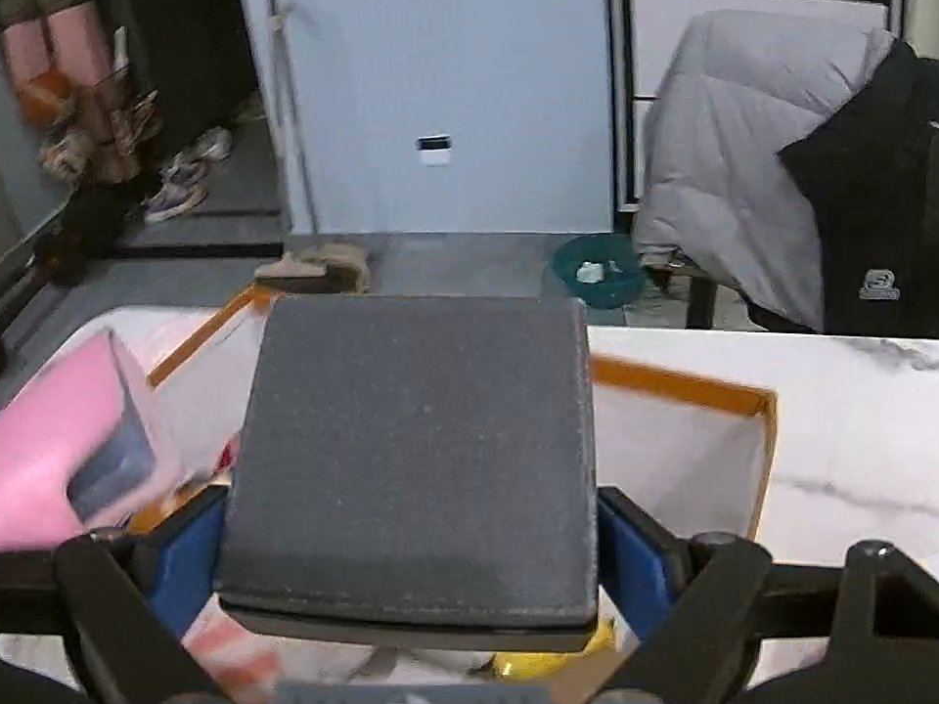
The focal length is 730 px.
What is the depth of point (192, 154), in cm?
294.7
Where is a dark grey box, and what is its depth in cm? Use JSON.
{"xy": [417, 458], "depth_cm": 12.6}
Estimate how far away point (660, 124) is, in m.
0.852
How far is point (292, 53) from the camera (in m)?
1.802
